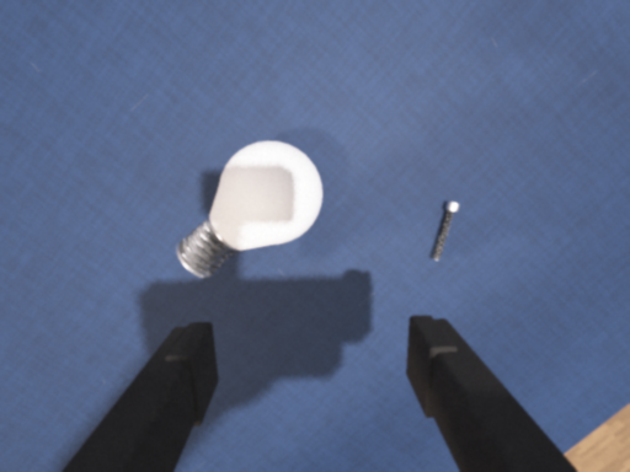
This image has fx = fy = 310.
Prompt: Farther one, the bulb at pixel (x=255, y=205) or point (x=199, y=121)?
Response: Point (x=199, y=121).

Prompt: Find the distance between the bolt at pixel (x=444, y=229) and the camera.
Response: Approx. 19.4cm.

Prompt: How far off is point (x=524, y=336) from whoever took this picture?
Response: Approx. 21.6cm.

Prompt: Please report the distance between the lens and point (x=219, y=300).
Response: Approx. 20.9cm.

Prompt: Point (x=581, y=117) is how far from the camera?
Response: Approx. 18.6cm.

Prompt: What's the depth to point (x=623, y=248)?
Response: Approx. 20.3cm.

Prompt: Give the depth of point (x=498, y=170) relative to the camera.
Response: Approx. 19.2cm.

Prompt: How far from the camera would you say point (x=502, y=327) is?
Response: Approx. 21.5cm.

